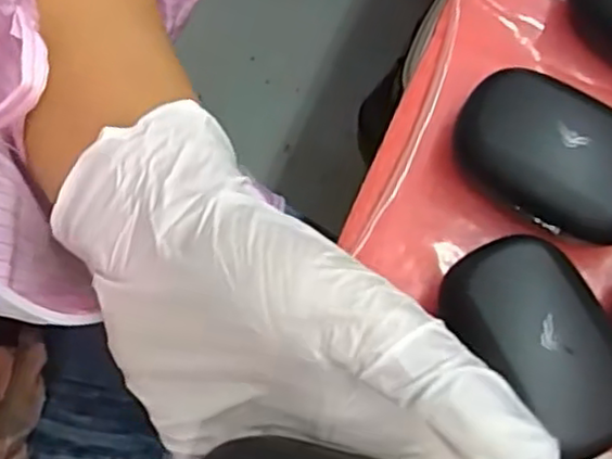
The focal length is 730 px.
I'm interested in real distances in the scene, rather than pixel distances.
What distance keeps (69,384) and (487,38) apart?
0.251 meters

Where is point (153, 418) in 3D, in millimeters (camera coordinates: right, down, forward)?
(-44, 55, 211)

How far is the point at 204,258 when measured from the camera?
0.182m

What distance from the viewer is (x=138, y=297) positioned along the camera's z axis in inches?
7.79

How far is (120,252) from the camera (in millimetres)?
205

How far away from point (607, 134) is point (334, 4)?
3.809ft

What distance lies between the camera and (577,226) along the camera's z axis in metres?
0.294

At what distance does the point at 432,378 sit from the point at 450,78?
0.215m

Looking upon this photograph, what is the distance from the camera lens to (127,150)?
212mm

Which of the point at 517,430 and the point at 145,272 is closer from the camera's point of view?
the point at 517,430

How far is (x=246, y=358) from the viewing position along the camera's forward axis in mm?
184

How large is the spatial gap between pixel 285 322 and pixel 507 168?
0.519 feet

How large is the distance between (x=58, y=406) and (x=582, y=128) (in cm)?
25.4

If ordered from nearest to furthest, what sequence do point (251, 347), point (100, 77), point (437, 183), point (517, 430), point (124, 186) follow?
point (517, 430) < point (251, 347) < point (124, 186) < point (100, 77) < point (437, 183)

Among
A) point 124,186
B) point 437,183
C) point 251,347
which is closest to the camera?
point 251,347

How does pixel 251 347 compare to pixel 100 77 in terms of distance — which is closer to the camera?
pixel 251 347

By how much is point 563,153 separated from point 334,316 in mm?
163

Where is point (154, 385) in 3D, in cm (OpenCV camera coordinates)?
(-4.2, 4.4, 20.5)

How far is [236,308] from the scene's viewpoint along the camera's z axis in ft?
0.578

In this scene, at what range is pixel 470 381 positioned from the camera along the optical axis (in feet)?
0.511

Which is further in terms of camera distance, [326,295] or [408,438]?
[408,438]

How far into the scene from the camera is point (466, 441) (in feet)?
0.498

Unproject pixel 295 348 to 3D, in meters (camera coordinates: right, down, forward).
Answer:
(-0.002, 0.028, 0.174)
